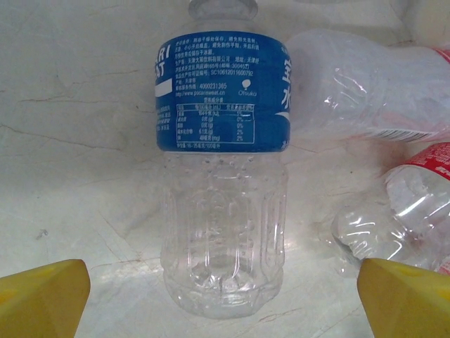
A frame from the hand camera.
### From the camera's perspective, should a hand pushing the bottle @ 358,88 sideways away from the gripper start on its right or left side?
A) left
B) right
A) left

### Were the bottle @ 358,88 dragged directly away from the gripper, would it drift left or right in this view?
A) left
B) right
B) right

